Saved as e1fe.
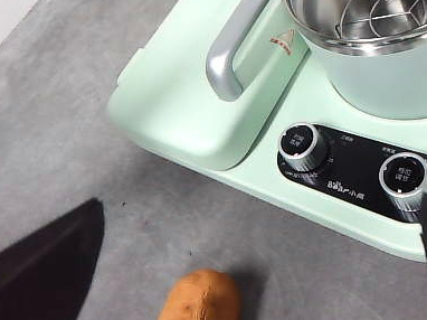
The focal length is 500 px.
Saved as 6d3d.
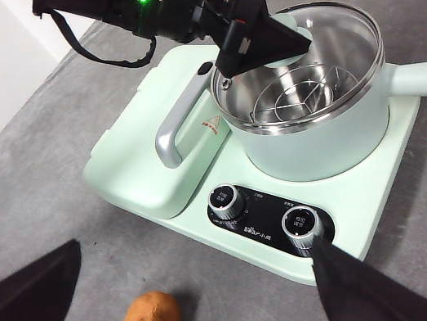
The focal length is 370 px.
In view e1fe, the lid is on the right.
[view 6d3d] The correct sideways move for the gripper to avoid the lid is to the left.
